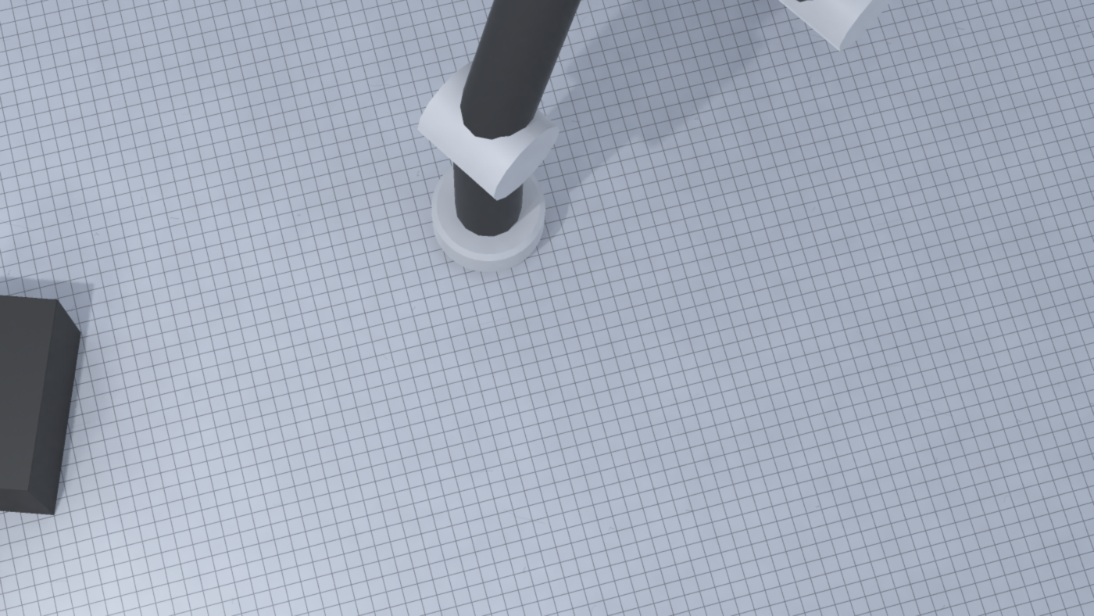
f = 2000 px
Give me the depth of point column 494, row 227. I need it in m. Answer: It's 1.47 m away.
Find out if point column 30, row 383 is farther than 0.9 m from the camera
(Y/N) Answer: Y
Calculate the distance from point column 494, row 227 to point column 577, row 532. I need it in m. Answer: Estimated: 0.23 m.
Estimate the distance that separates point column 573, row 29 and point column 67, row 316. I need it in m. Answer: Roughly 0.45 m.
